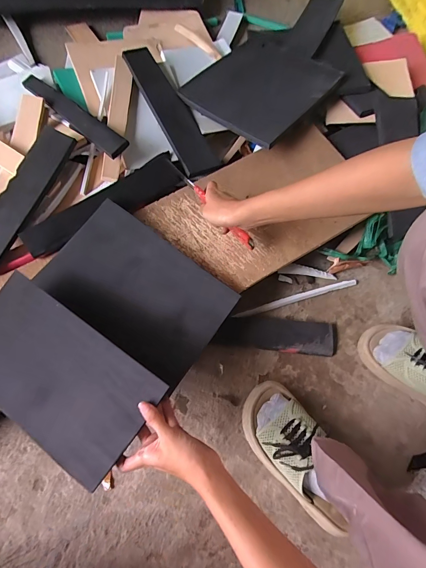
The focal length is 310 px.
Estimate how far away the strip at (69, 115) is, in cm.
57.4
